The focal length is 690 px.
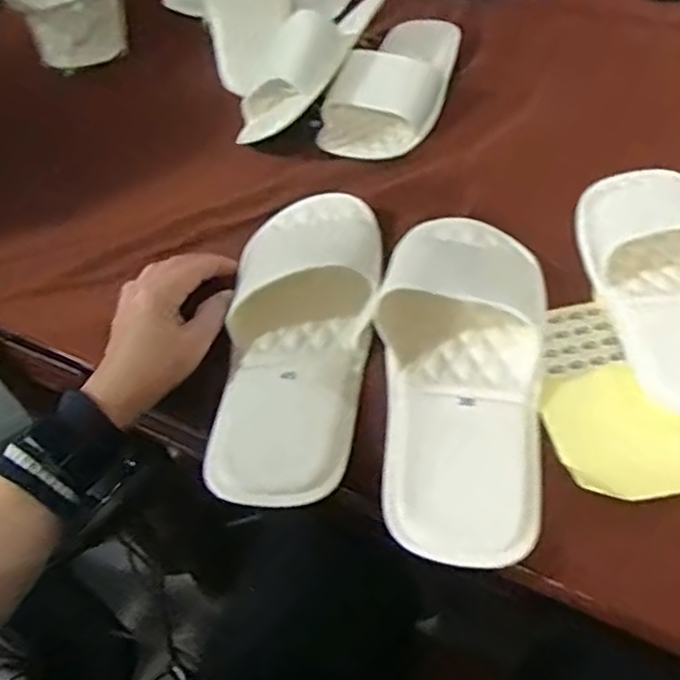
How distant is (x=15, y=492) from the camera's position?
1.415 ft

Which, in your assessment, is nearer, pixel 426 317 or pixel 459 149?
pixel 426 317

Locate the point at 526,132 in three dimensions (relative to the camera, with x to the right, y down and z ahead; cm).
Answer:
(17.9, -19.9, 65.7)

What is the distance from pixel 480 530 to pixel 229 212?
1.187ft

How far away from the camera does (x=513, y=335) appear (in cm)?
46.7

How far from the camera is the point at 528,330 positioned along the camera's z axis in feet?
1.527

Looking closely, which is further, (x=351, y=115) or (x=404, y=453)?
(x=351, y=115)

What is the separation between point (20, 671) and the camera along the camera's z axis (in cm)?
67.4

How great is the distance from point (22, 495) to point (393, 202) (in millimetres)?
367

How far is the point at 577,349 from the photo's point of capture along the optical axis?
477 millimetres

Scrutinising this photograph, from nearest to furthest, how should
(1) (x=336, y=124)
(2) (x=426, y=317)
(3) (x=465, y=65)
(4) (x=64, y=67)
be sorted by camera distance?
(2) (x=426, y=317) < (1) (x=336, y=124) < (3) (x=465, y=65) < (4) (x=64, y=67)

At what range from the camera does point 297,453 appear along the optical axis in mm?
426

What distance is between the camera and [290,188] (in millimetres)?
609

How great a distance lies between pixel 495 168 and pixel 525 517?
35.0 centimetres

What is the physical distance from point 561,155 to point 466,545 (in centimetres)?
41.9

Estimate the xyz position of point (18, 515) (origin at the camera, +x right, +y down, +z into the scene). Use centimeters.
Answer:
(-20.2, 11.0, 43.0)

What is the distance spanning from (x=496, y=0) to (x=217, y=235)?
1.452 ft

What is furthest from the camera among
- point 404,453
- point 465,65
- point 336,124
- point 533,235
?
point 465,65

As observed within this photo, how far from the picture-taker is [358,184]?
62.1 cm

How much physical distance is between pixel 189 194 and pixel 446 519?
431 mm

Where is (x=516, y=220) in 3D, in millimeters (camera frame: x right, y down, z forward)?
(154, -104, 599)

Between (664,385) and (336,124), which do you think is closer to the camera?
(664,385)

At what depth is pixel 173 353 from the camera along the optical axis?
0.452 m
